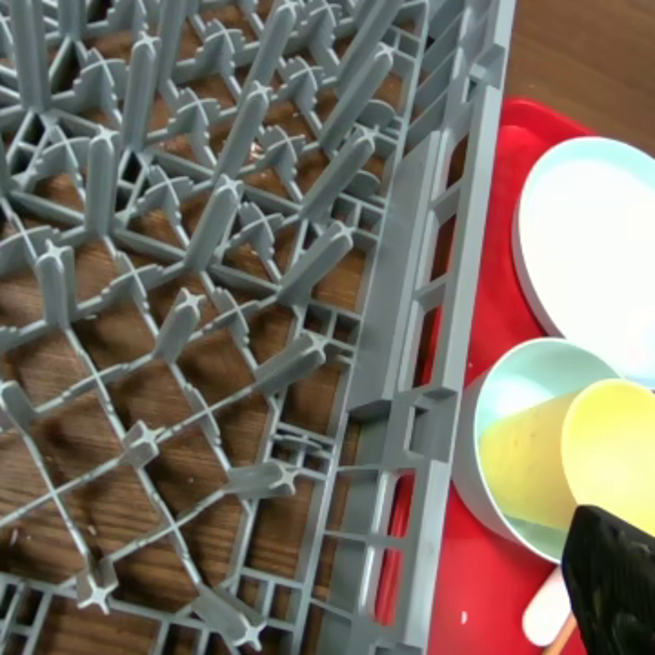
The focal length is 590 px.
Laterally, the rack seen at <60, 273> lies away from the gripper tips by 8 cm to the left.
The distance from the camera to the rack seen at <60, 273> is 22 cm.
